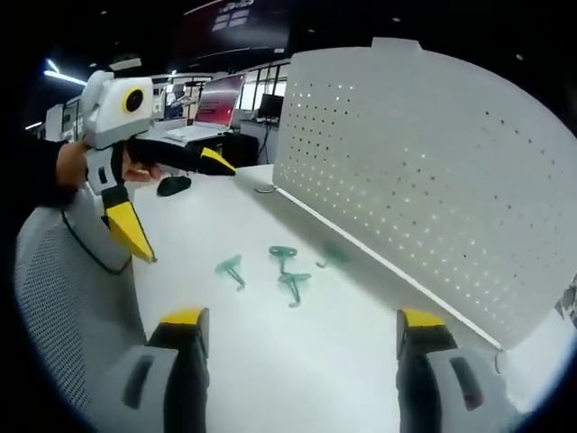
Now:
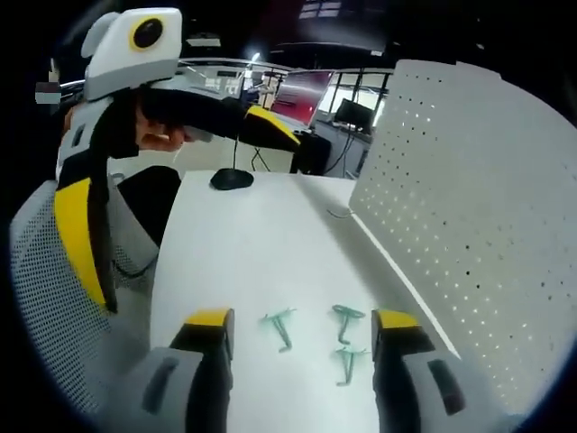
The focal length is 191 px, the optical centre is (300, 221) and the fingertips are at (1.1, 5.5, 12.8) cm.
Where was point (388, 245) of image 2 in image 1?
[314, 205]
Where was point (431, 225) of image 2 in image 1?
[352, 183]
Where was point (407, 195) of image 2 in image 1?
[324, 164]
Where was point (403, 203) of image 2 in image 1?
[322, 171]
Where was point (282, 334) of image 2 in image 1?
[236, 278]
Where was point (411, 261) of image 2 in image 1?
[338, 212]
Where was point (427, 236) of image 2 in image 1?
[350, 192]
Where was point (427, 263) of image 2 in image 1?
[351, 210]
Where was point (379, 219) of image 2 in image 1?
[304, 188]
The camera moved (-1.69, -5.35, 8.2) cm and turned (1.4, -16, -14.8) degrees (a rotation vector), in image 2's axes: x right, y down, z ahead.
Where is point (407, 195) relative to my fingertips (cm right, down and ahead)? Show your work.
Same point in image 1: (324, 164)
Lens distortion: too large to triangulate
Depth by eye: about 28.5 cm
Right of the camera: about 18.0 cm
Down from the camera: about -4.4 cm
From the fingertips = (right, down, depth) - fingertips = (18.0, -4.4, 28.5) - (1.1, 5.5, 12.8) = (16.9, -9.9, 15.7) cm
Between the fingers? no
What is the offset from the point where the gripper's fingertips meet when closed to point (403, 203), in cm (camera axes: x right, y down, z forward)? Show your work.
Same point in image 1: (322, 171)
Lens distortion: too large to triangulate
Depth by eye: about 29.3 cm
Right of the camera: about 17.7 cm
Down from the camera: about -3.1 cm
From the fingertips = (right, down, depth) - fingertips = (17.7, -3.1, 29.3) - (1.1, 5.5, 12.8) = (16.6, -8.6, 16.5) cm
Between the fingers? no
